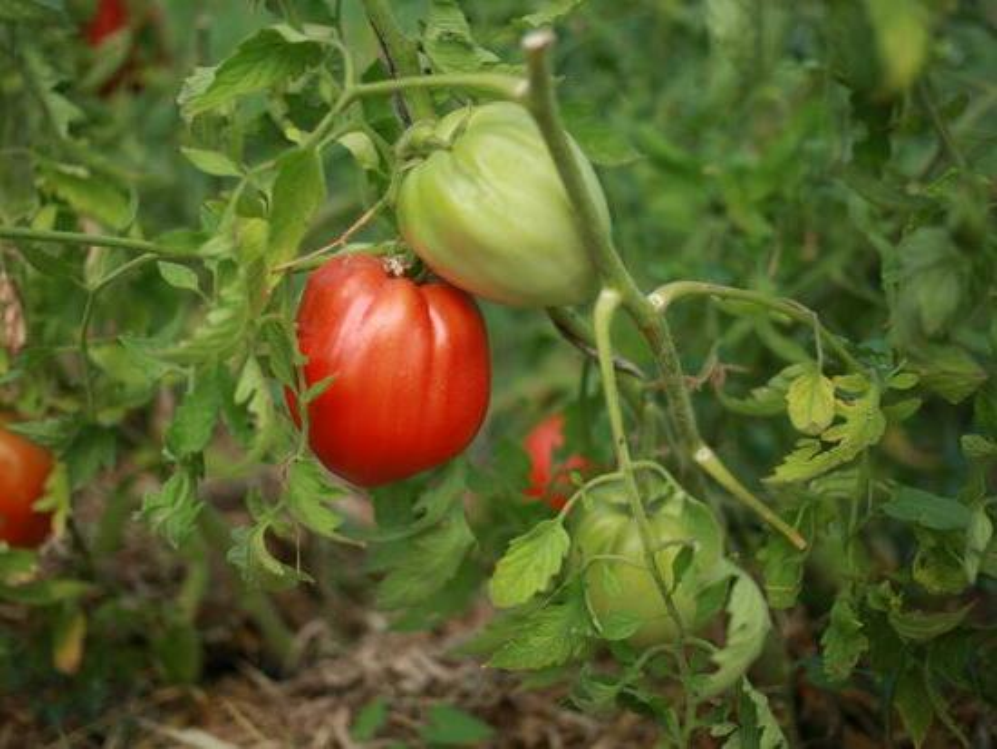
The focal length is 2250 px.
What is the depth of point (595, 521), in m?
0.912
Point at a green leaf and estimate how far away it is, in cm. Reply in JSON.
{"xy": [252, 68], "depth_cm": 80.6}
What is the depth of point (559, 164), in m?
0.780
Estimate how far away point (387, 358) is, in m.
0.847
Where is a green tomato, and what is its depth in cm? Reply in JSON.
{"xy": [499, 211], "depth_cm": 79.7}
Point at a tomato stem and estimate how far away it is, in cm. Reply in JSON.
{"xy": [615, 265], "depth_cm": 81.6}
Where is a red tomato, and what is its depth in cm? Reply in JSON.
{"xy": [390, 370], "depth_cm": 84.9}
